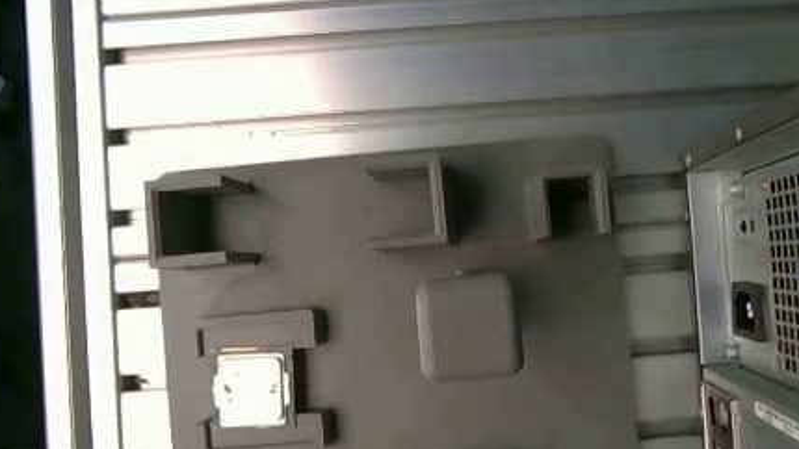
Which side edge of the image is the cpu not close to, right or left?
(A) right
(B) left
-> (A) right
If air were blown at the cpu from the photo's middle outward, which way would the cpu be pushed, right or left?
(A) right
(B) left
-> (B) left
